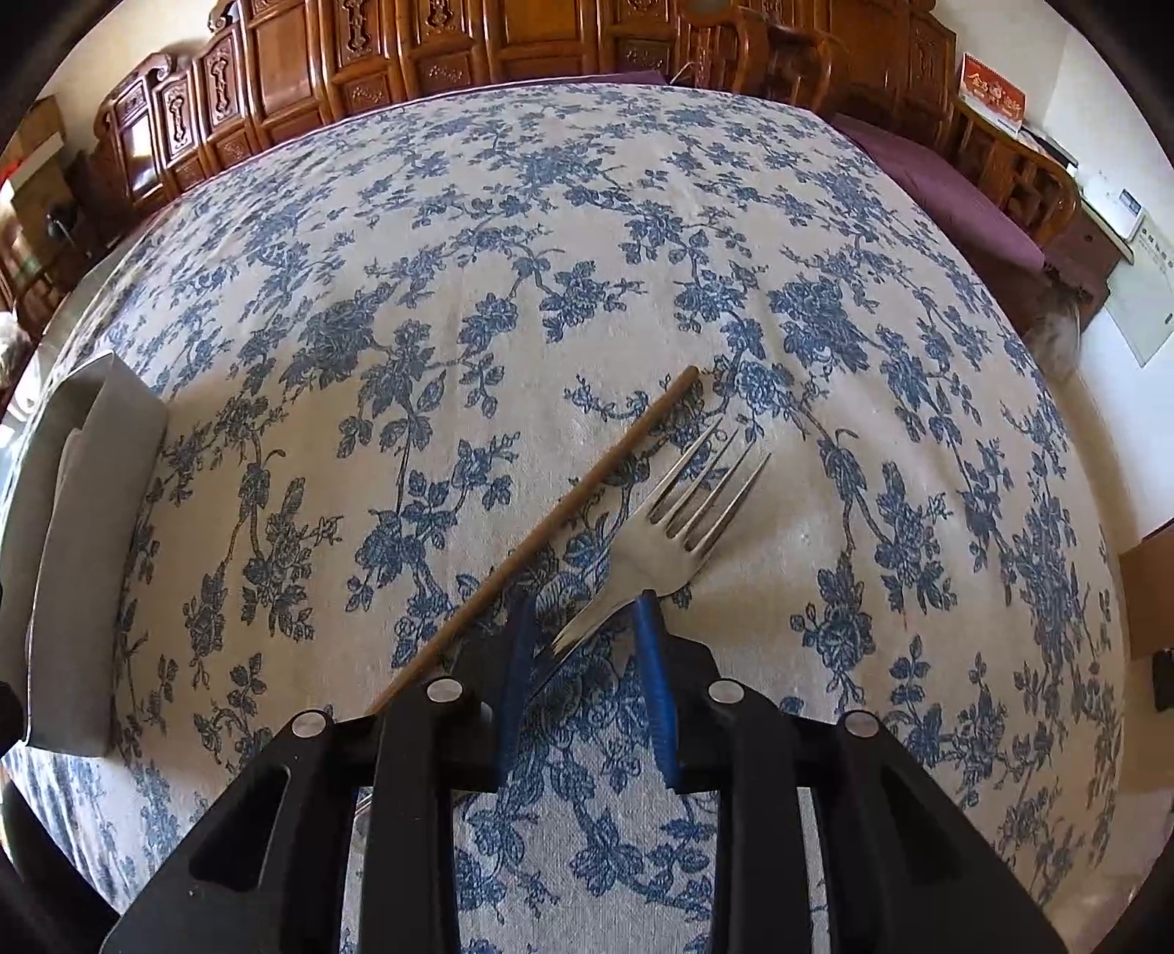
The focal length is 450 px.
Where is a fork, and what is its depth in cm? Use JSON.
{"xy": [654, 555], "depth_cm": 13.6}
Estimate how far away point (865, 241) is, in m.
0.22
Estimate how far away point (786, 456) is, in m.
0.15
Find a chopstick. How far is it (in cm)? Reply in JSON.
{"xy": [572, 501], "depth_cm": 14.2}
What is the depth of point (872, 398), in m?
0.16
